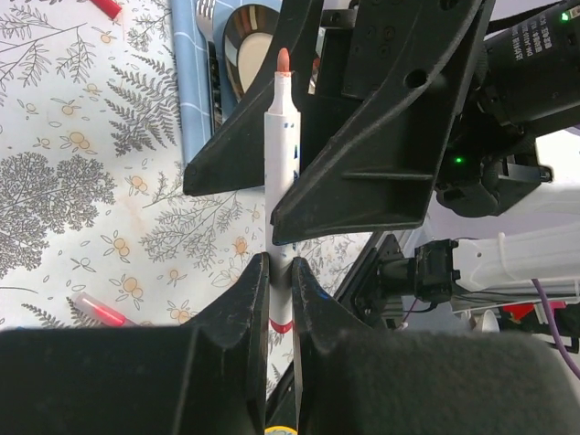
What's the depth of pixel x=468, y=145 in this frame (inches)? 9.6
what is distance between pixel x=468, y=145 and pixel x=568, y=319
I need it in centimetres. 169.8
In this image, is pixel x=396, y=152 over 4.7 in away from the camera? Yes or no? Yes
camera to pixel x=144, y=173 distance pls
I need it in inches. 13.2
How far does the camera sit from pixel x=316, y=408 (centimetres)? 6.2
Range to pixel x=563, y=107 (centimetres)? 19.0
